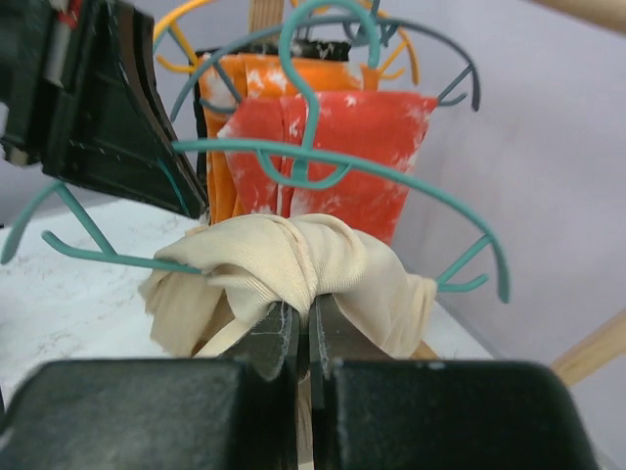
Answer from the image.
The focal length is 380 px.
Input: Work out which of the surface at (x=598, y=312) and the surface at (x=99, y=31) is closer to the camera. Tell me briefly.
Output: I'd say the surface at (x=99, y=31).
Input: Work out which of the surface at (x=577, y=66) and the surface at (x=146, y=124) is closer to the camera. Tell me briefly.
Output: I'd say the surface at (x=146, y=124).
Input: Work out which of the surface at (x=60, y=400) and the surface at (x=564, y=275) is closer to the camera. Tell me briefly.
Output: I'd say the surface at (x=60, y=400).
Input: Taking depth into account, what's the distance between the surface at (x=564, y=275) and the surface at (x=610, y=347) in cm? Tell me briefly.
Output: Roughly 37.8 centimeters in a straight line.
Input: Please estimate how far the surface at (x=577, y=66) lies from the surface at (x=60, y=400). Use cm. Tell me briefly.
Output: I get 65.3 centimeters.
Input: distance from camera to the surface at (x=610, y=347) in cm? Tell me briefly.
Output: About 27.4 centimeters from the camera.
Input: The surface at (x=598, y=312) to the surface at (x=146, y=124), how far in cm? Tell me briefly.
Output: I get 67.0 centimeters.
